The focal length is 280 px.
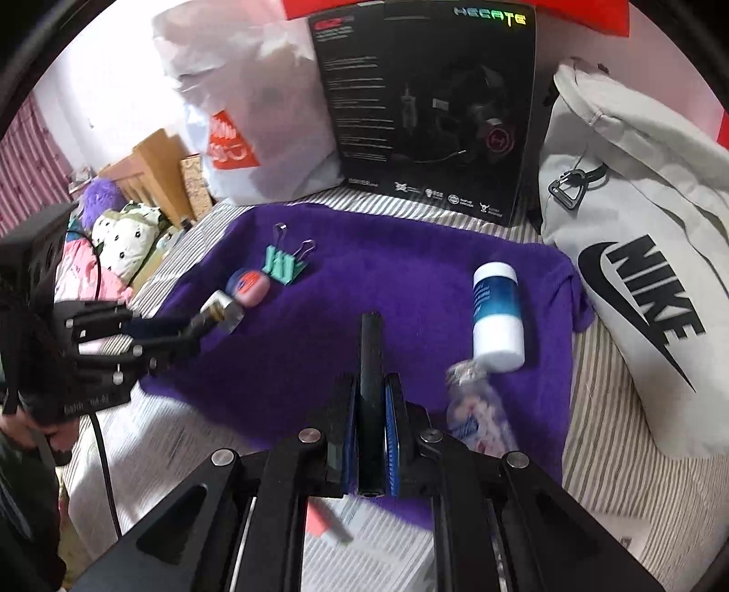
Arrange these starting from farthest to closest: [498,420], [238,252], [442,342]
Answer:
[238,252]
[442,342]
[498,420]

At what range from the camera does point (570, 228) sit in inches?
7.48

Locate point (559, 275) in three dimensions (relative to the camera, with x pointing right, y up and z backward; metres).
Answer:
(0.145, 0.026, -0.179)

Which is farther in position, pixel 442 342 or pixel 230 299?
pixel 230 299

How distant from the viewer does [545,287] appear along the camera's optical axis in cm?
19.0

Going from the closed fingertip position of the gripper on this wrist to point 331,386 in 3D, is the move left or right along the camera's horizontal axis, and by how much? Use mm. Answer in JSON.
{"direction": "left", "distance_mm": 30}

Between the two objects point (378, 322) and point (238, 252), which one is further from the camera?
point (238, 252)

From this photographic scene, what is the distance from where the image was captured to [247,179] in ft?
0.96

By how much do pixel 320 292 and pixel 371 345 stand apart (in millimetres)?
138

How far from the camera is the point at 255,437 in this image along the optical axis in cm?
18.0

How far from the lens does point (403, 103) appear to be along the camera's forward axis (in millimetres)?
209

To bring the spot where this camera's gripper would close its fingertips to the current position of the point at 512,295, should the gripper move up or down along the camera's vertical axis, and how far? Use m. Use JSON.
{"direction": "up", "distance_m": 0.047}

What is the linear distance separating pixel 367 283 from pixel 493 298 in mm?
109

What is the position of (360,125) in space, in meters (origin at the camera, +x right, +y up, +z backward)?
(-0.011, 0.196, -0.251)

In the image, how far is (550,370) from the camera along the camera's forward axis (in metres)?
0.15

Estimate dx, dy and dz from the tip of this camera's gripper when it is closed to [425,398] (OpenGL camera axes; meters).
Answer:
(0.036, -0.023, -0.052)

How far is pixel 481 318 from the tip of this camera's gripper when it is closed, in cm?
9.3

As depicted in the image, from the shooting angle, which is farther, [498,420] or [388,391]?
[498,420]

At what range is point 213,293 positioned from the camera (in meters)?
0.23

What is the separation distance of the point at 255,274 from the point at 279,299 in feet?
0.11

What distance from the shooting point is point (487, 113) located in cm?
17.9

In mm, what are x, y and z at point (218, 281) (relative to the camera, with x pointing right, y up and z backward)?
(-155, 29, -255)

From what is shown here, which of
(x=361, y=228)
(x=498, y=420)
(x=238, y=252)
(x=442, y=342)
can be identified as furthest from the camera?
(x=238, y=252)

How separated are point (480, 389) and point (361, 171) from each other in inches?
10.81

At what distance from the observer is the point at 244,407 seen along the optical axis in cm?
19.4

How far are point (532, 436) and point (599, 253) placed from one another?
146mm

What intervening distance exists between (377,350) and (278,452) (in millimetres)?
61
